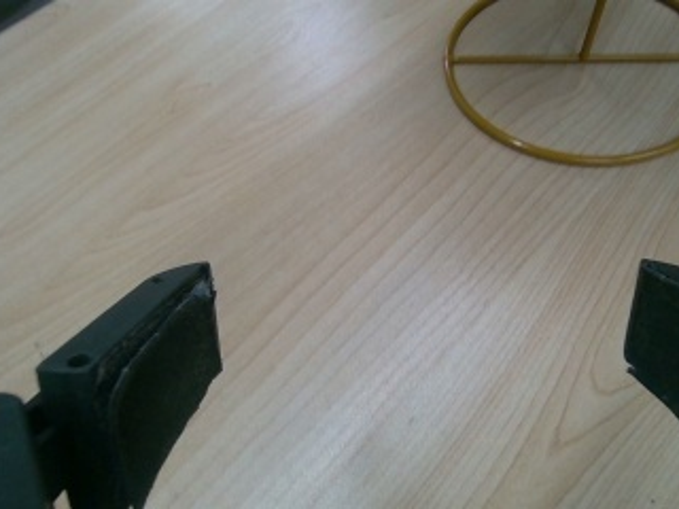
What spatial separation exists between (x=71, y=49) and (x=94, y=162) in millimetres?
123

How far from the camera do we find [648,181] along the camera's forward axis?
0.716ft

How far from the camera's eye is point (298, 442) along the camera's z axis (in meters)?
0.192

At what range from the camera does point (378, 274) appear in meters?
0.221

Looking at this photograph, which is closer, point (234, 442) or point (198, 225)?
point (234, 442)

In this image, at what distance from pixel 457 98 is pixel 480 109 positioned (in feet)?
0.048

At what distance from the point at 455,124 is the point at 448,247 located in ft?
0.260

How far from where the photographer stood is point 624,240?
0.206m

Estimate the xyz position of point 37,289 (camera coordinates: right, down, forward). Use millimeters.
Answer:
(-160, 19, 254)

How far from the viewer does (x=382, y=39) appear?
0.299 metres

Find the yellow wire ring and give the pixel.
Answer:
[588,85]

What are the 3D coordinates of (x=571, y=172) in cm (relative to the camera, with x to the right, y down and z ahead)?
(11.9, -4.2, 22.8)

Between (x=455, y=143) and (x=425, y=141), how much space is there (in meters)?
0.016

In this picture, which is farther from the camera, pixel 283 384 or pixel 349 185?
pixel 349 185

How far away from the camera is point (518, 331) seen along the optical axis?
0.196 metres

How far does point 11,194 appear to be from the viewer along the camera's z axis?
0.292m

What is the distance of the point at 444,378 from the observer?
19.3 centimetres

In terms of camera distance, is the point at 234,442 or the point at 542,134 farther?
the point at 542,134
